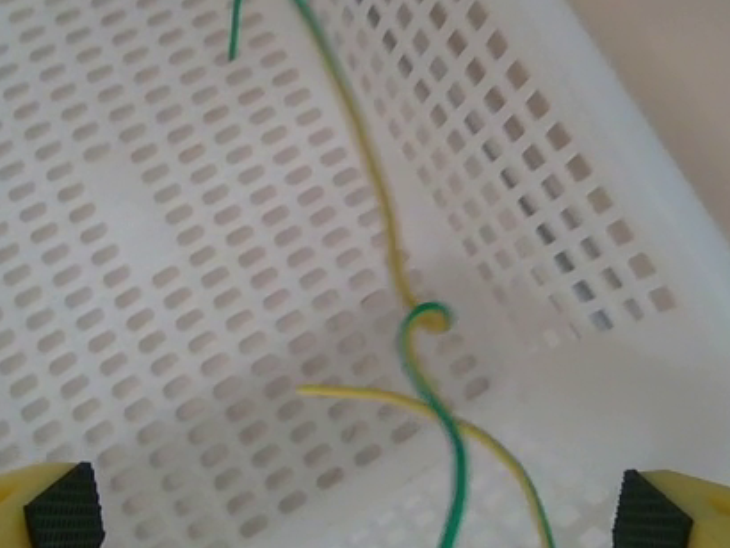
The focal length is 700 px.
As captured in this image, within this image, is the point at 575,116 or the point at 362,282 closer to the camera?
the point at 575,116

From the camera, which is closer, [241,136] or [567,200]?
[567,200]

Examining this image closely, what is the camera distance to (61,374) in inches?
10.00

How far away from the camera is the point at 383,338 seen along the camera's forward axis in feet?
0.869

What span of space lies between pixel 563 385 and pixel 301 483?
0.324ft

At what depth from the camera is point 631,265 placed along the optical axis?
0.193 metres

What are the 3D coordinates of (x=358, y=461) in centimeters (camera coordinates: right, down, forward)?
(-0.2, 6.8, 25.7)

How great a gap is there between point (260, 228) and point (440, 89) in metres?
0.086

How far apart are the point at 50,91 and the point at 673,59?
225mm

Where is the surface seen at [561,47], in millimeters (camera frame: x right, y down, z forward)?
(51, -59, 181)

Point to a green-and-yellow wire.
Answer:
(389, 241)

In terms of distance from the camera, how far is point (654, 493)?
0.086m

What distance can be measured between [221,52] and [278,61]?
0.023 metres

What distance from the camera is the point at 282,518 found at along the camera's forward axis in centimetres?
25.1

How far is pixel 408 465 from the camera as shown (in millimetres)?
260

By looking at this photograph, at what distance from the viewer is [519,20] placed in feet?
0.613

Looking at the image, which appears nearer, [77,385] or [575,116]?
[575,116]

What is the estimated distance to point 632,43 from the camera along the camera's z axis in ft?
0.722
